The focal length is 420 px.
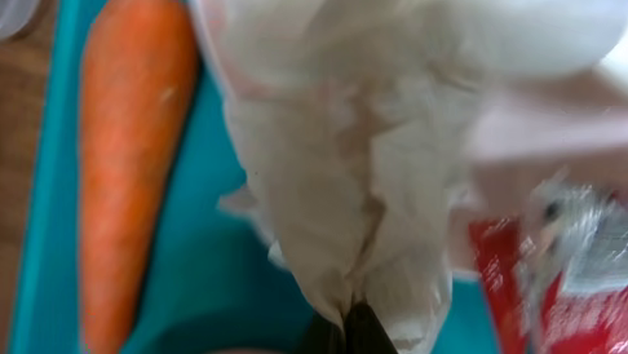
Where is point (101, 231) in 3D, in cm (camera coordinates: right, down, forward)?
(-6.5, 1.7, 13.4)

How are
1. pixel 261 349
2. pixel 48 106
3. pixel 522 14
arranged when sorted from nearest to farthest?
pixel 522 14 < pixel 48 106 < pixel 261 349

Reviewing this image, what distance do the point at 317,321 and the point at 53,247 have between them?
4.51 inches

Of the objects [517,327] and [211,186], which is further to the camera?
[211,186]

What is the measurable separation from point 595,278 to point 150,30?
133 mm

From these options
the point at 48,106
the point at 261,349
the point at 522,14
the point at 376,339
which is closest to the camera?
the point at 376,339

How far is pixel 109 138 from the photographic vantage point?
12.3 cm

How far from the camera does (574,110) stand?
0.375 ft

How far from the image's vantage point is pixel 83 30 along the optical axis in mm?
131

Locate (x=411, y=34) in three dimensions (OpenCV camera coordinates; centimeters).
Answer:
(2.7, -3.9, 11.2)

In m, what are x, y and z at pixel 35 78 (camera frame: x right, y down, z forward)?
(-0.096, -0.034, 0.152)

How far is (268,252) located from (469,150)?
77 millimetres

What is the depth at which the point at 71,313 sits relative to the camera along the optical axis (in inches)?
6.51

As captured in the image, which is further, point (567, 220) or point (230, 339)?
point (230, 339)

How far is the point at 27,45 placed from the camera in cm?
14.9

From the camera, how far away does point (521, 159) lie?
119 millimetres

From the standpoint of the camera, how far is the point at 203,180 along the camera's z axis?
0.15 meters

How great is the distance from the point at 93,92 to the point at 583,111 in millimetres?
138

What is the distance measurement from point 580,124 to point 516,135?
18 millimetres

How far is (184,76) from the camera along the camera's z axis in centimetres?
12.4

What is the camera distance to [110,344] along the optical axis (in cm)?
15.4

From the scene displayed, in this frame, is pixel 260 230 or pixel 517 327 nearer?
pixel 517 327

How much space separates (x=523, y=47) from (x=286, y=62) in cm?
6.6
